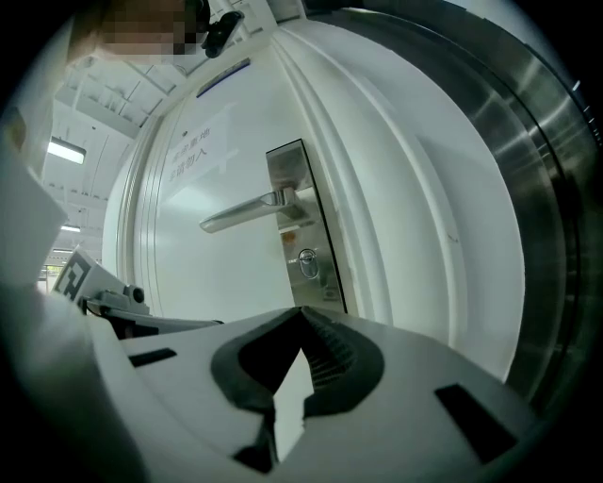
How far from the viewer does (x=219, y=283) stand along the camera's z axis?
236 millimetres

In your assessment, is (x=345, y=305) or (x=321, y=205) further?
(x=321, y=205)

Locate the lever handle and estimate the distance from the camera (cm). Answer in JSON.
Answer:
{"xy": [250, 212], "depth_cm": 15.4}

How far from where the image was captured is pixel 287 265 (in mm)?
190

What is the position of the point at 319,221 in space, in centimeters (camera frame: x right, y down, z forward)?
(2.4, -2.4, 18.4)

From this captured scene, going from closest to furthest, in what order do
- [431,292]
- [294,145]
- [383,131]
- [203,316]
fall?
1. [431,292]
2. [383,131]
3. [294,145]
4. [203,316]

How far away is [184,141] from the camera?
0.35 metres

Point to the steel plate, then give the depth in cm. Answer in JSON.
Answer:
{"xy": [303, 227], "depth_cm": 18.9}

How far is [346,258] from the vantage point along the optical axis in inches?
6.93

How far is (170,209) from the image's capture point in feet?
1.03

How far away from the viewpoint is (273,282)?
20.5 centimetres

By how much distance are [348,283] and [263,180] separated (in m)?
0.21

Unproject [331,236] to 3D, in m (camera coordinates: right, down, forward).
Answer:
(0.039, -0.005, 0.187)

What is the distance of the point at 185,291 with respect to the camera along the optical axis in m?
0.27

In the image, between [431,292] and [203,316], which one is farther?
[203,316]

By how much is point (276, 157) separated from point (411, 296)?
0.893ft

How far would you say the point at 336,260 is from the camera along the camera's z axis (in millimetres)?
179

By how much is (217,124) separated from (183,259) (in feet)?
1.24
